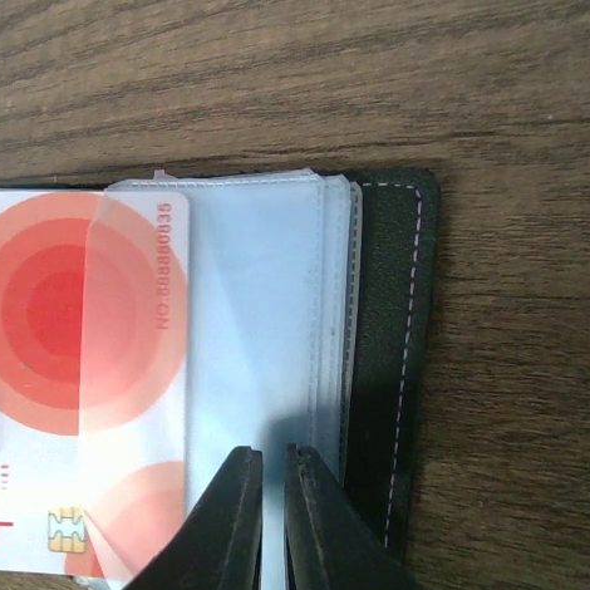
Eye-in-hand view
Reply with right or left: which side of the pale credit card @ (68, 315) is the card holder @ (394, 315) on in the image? right
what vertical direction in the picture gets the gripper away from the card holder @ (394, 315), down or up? down
